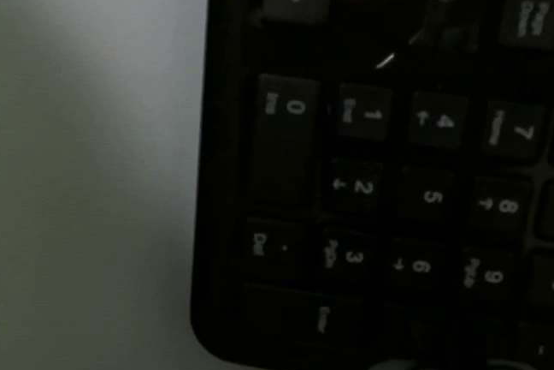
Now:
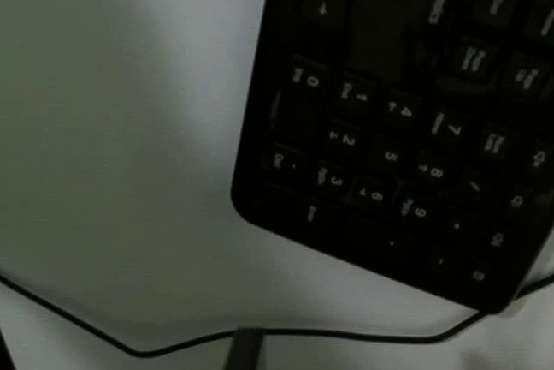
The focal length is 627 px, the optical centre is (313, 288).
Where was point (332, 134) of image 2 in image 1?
[338, 182]
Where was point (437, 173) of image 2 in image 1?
[509, 207]
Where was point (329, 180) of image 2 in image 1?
[343, 257]
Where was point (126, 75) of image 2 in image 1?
[12, 174]
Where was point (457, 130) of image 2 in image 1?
[529, 132]
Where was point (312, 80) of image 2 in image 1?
[295, 106]
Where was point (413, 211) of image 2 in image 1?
[482, 277]
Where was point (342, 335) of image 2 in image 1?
out of view
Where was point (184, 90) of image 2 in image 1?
[102, 178]
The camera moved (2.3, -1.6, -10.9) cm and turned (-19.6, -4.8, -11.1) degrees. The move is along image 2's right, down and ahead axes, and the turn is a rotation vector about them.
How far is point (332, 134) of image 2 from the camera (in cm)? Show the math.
In image 1: (338, 182)
Lens distortion: small
Without the rotation = (338, 182) rotated by (19.6, 4.8, 11.1) degrees = (443, -49)
Disparity in y = -49 − 134 = -183 px
Pixels from centre = -49 − 288 = -337 px
Depth = (focal length × move down − pixels from centre × move ahead) ÷ disparity = (627 × (-1.6) − (-337) × (-10.9)) ÷ (-183) = (-1003.2 − 3673.3) ÷ (-183) = -4676.5 ÷ (-183) = 25.6 cm
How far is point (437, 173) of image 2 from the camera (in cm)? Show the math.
In image 1: (509, 207)
Lens distortion: small
Without the rotation = (509, 207) rotated by (19.6, 4.8, 11.1) degrees = (628, 16)
Disparity in x = 628 − 437 = 191 px
Pixels from centre = 628 − 313 = 315 px
Depth = (focal length × move right − pixels from centre × move ahead) ÷ disparity = (627 × 2.3 − 315 × (-10.9)) ÷ 191 = (1442.1 − (-3433.5)) ÷ 191 = 4875.6 ÷ 191 = 25.5 cm
